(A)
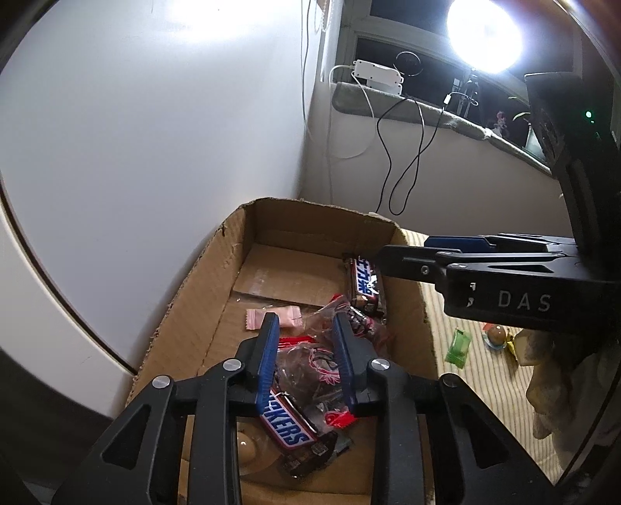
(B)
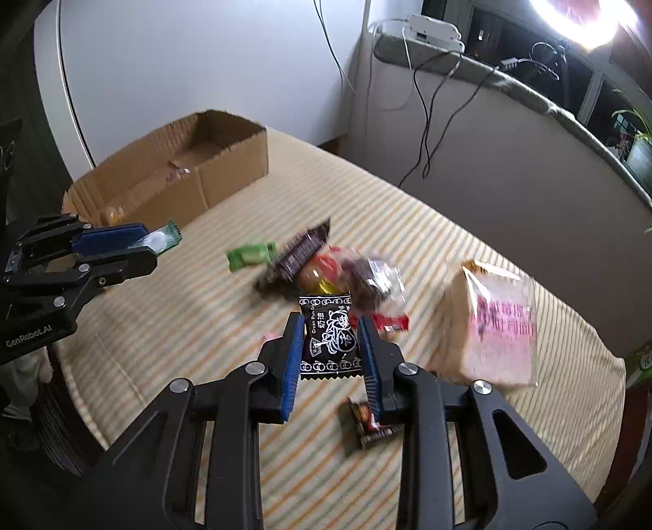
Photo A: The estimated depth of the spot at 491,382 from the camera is 17cm.
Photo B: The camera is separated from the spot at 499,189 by 45cm.
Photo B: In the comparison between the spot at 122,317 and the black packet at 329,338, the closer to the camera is the black packet at 329,338.
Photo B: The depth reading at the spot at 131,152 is 25cm.
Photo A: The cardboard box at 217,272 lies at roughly 20cm from the camera.
